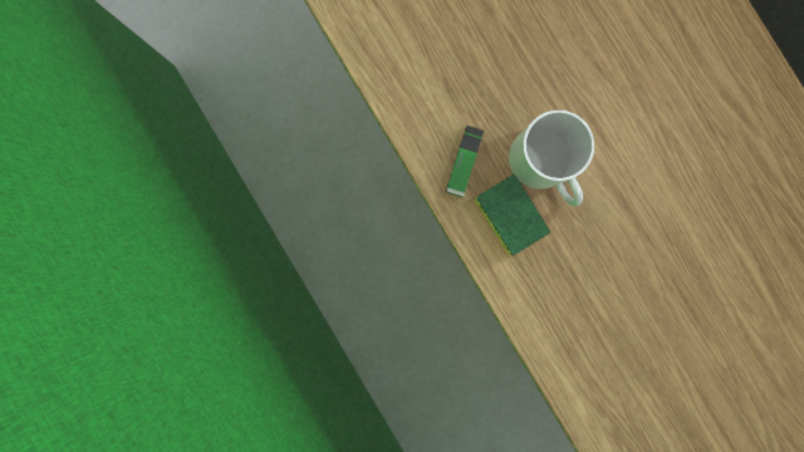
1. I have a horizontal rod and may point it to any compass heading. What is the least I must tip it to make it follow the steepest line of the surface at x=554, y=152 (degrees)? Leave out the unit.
0
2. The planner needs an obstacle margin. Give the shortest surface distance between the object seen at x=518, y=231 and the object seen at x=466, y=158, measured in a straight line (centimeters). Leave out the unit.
1.7
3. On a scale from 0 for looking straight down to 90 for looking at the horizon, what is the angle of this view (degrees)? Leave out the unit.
2
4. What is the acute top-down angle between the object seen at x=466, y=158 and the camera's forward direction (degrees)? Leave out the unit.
15
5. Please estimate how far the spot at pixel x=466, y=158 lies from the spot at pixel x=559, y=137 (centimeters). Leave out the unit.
13.7
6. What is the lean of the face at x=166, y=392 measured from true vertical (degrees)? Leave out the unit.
0
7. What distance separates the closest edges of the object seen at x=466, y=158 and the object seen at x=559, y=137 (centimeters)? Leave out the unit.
4.4
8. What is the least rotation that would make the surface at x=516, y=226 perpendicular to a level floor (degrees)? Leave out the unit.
90
